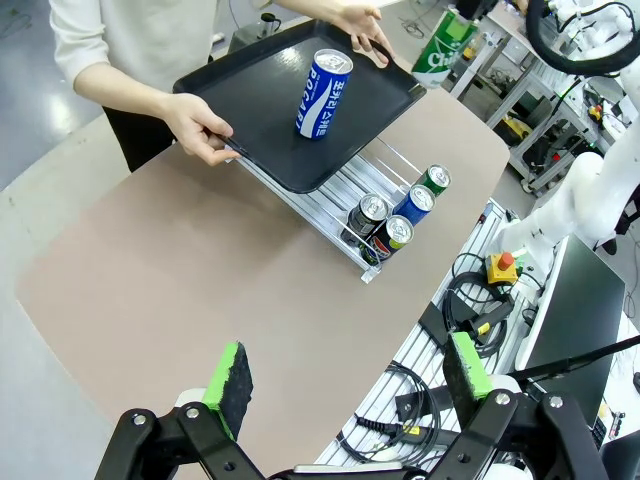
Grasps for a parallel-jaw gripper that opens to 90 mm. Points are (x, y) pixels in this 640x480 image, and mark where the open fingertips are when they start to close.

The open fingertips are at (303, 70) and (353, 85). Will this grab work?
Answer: Yes

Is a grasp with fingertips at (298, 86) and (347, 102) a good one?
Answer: No

